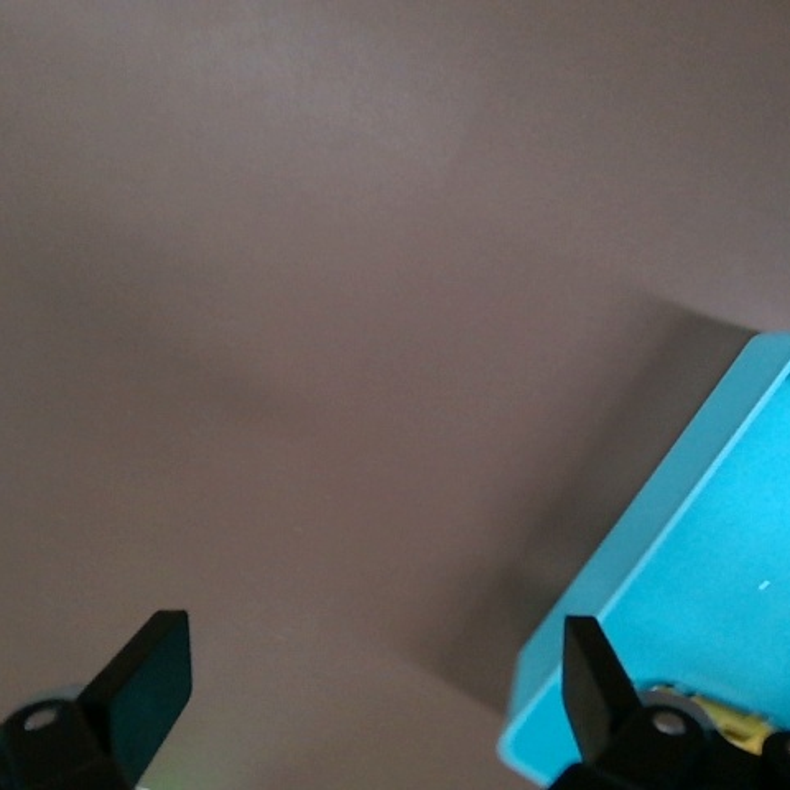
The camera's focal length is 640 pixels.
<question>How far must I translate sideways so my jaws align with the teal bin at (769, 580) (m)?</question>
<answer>Around 0.257 meters right.</answer>
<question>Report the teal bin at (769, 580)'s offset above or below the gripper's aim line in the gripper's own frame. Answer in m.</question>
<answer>Go 0.101 meters down.</answer>
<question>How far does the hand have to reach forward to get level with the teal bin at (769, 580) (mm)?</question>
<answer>Around 269 millimeters to go.</answer>
